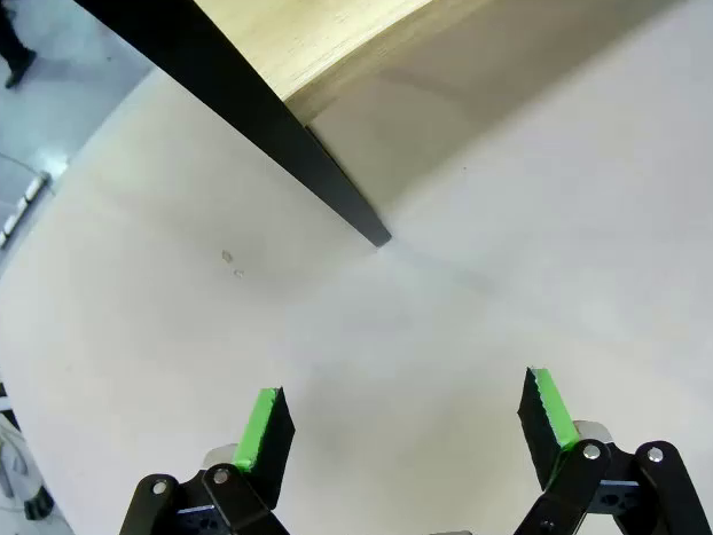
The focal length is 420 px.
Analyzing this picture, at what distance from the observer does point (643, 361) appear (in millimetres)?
202

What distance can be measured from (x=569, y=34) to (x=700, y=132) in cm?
11.5

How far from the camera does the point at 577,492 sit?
7.3 cm

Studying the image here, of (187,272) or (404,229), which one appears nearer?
(404,229)

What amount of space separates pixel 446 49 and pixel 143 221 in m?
0.245

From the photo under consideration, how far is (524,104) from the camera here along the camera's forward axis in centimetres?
23.2

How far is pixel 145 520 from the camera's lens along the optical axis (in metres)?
0.073

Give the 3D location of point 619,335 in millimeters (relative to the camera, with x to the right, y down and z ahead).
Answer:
(154, 39, 207)

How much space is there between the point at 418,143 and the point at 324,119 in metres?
0.064

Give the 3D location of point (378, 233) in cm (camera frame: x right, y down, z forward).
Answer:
(1.2, -1.8, 22.2)

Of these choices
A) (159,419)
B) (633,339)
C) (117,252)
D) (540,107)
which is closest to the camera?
(633,339)

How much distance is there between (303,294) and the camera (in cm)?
24.8

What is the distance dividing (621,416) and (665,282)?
0.085 metres

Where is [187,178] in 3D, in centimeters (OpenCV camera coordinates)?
(-12.0, -6.4, 27.4)

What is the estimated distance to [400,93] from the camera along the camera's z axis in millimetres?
249

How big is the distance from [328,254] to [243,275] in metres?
0.057

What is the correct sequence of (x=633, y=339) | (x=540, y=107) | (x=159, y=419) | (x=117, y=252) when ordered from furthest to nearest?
1. (x=117, y=252)
2. (x=159, y=419)
3. (x=540, y=107)
4. (x=633, y=339)

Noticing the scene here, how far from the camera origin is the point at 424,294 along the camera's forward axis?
234 mm

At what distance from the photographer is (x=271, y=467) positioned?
106 millimetres

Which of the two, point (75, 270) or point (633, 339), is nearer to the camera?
point (633, 339)

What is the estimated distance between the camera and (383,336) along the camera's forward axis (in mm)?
236

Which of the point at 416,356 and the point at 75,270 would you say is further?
the point at 75,270

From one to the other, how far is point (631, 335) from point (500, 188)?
118 millimetres
